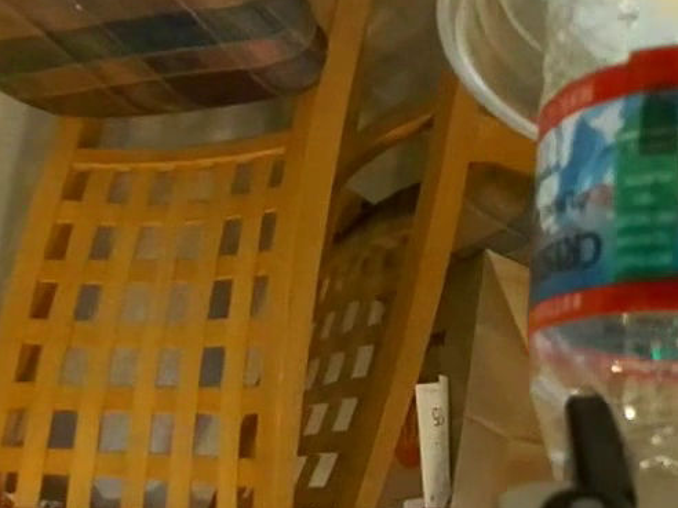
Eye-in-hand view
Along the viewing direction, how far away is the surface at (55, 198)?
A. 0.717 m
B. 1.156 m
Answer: B.
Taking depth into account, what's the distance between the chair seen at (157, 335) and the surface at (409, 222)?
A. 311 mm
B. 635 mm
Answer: A.
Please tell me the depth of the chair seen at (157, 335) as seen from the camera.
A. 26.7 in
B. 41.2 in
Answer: B.
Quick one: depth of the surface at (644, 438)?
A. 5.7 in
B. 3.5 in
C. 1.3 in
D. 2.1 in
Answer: A.
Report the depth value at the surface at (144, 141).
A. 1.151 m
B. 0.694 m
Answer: A.
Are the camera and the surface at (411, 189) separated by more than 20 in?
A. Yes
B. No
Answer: A.
